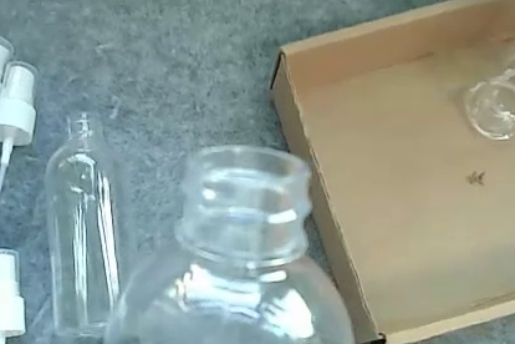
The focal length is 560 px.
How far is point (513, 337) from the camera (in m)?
0.284
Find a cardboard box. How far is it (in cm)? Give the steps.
Pixel: (417, 195)
Endpoints: (423, 8), (506, 315)
Apparent size = sqrt((506 - 423)^2 + (315 - 8)^2) = 318 px
True size: about 15.5 cm
Depth = focal length * true size / apparent size = 560 * 15.5 / 318 = 27.3 cm
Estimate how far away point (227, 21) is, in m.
0.330
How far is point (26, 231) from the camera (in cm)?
29.8
